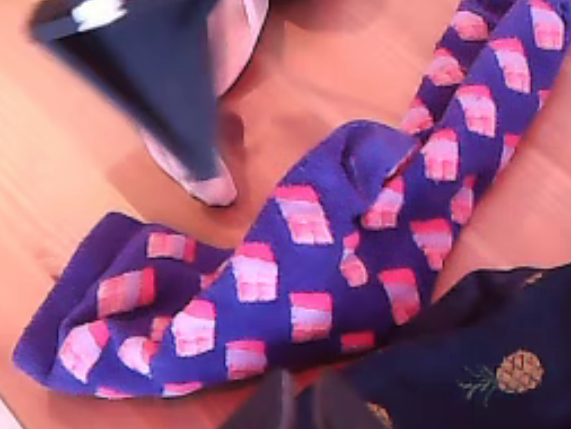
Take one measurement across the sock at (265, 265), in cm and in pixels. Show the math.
Real size ≈ 22.3 cm
Edge pixels: (63, 389), (546, 96)
Apparent size = √((546 - 63)² + (389 - 96)²) = 565 px
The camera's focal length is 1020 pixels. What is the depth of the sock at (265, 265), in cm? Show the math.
Depth = focal length × real size / apparent size = 1020 × 22.3 / 565 = 40.3 cm
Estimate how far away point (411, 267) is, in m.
0.380
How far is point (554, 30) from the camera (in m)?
0.413
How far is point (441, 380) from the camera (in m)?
0.328
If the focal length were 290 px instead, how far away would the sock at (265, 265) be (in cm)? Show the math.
Depth = focal length × real size / apparent size = 290 × 22.3 / 565 = 11.4 cm
